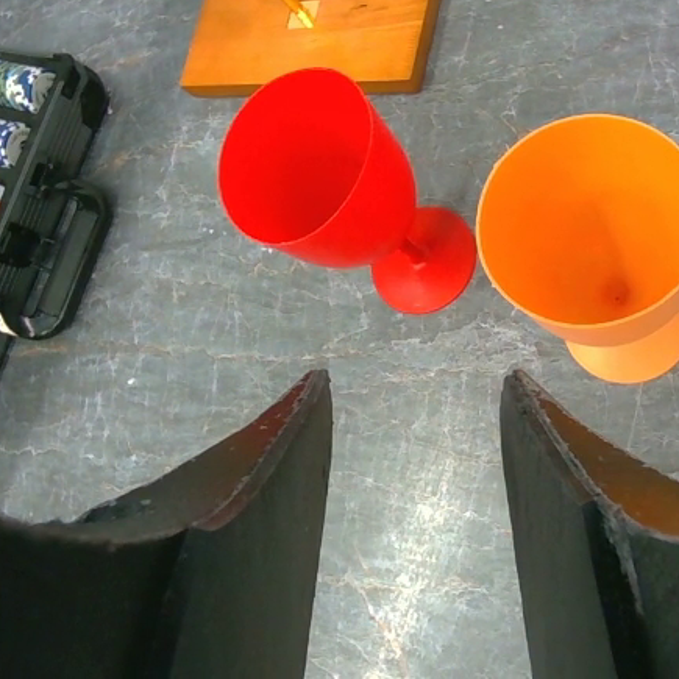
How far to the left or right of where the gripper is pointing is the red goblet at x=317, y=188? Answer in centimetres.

Left: 5.5 cm

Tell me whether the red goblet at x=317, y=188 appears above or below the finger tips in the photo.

Above

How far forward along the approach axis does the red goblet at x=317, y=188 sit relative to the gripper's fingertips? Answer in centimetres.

About 19.5 cm

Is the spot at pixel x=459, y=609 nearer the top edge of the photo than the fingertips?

No

